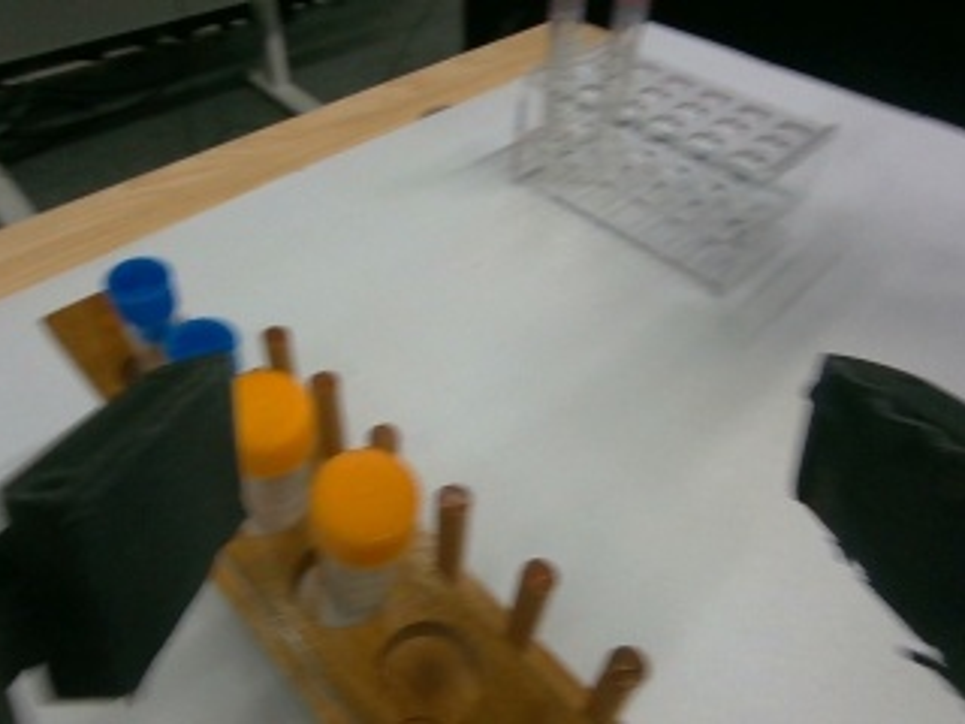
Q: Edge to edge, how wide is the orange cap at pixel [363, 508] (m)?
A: 0.020 m
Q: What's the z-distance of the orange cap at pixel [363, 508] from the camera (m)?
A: 0.121 m
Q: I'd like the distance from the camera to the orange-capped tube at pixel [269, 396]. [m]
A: 0.137 m
